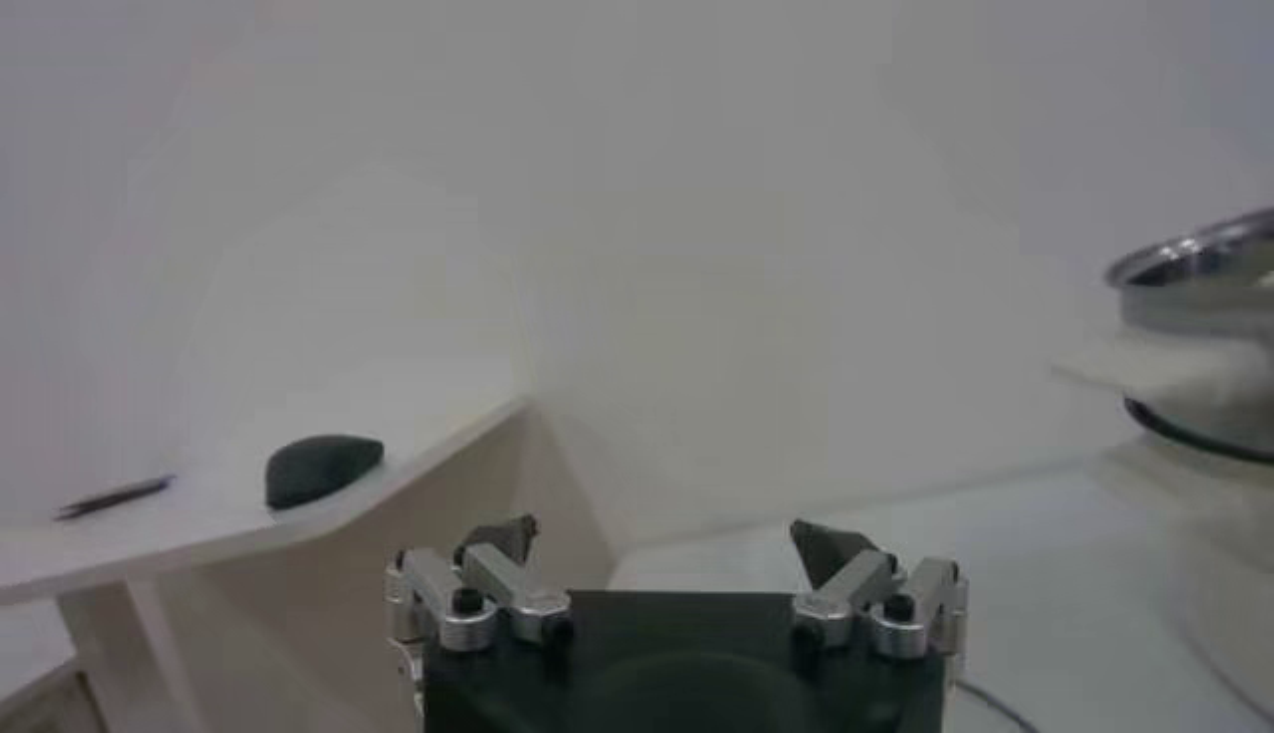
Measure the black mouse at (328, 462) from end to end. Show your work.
Real size ~ 9.1 cm
Opposite edges: (266, 483), (384, 444)
Size in pixels = sqrt((384 - 266)**2 + (483 - 444)**2) = 124 px
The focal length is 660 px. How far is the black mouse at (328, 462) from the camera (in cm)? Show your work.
Distance from the camera = focal length * real size / size in pixels = 660 * 9.1 / 124 = 48.4 cm
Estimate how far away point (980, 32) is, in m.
0.574
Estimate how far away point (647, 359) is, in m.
0.693
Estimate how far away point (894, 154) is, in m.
0.607
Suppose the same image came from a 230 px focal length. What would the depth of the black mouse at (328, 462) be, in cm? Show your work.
Distance from the camera = focal length * real size / size in pixels = 230 * 9.1 / 124 = 16.9 cm
